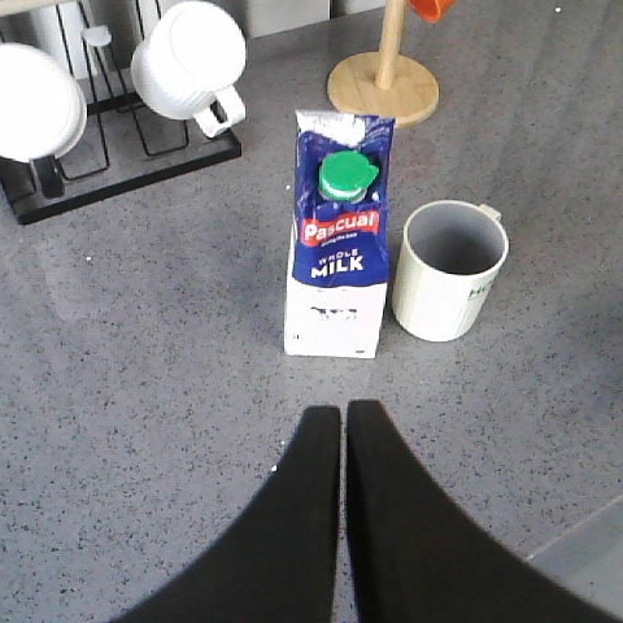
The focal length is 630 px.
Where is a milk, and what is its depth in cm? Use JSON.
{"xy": [336, 236], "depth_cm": 41.4}
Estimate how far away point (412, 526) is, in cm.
7.4
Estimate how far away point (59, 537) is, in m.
0.43
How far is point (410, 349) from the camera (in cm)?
54.3
